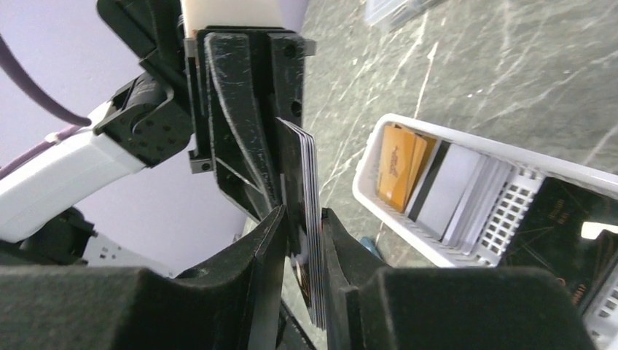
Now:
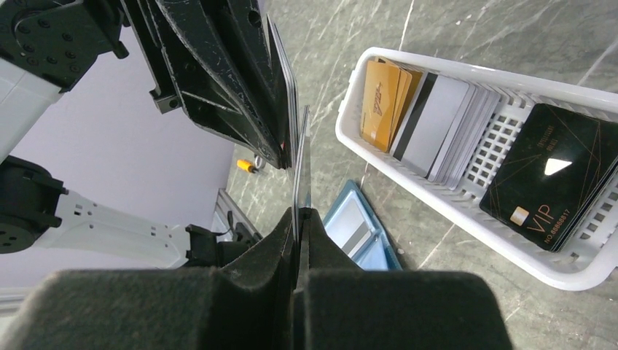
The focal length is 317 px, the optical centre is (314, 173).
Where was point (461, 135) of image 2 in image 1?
[474, 201]
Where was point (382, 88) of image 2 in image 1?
[398, 151]
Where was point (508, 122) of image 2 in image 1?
[520, 192]
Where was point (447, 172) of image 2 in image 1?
[461, 237]
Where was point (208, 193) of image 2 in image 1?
[223, 239]
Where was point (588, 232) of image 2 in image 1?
[607, 310]
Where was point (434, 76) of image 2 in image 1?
[448, 143]
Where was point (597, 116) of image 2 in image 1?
[605, 194]
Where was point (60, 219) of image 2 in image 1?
[86, 262]
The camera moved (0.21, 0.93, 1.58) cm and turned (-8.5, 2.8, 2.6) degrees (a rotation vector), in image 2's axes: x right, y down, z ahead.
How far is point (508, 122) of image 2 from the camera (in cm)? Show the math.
Match in image 1: (520, 192)
Lens distortion: small
Without the rotation = (520, 192) rotated by (8.5, -2.8, -2.6) degrees = (499, 136)
Parallax in y = 136 − 122 = 14 px
Pixels from centre = 136 − 173 = -37 px
Depth = (focal length × move down − pixels from centre × move ahead) / parallax = (317 × 0.93 − (-37) × 1.58) / 14 = (294.81 − (-58.46)) / 14 = 353.27 / 14 = 25.2 cm
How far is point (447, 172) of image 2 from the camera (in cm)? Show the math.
Match in image 1: (461, 237)
Lens distortion: small
Without the rotation = (461, 237) rotated by (8.5, -2.8, -2.6) degrees = (442, 182)
Parallax in y = 182 − 172 = 10 px
Pixels from centre = 182 − 173 = 9 px
Depth = (focal length × move down − pixels from centre × move ahead) / parallax = (317 × 0.93 − 9 × 1.58) / 10 = (294.81 − 14.22) / 10 = 280.59 / 10 = 28.1 cm
